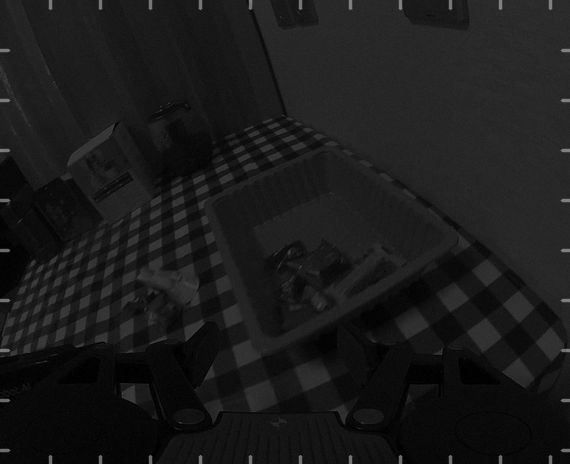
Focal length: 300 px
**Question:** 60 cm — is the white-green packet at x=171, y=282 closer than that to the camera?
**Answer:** Yes

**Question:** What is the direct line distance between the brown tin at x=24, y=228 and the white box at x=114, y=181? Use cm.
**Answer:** 28.8 cm

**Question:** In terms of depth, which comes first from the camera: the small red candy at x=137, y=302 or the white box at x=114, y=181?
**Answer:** The small red candy

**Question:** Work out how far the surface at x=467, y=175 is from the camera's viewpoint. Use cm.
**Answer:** 29.8 cm

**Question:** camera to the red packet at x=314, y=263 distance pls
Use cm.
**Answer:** 32.8 cm

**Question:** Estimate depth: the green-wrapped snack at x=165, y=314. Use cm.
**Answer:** 35.9 cm

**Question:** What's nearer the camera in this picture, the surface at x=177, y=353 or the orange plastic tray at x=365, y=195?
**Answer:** The surface at x=177, y=353

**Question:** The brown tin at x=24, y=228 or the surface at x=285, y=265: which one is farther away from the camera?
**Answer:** The brown tin at x=24, y=228

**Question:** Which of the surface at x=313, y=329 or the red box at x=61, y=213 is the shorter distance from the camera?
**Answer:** The surface at x=313, y=329

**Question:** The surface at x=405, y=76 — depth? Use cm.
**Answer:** 31.5 cm

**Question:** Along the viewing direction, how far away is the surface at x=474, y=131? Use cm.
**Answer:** 25.7 cm

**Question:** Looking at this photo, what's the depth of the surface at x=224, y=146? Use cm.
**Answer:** 73.3 cm

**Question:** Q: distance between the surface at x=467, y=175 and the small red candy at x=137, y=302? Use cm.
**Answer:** 45.3 cm

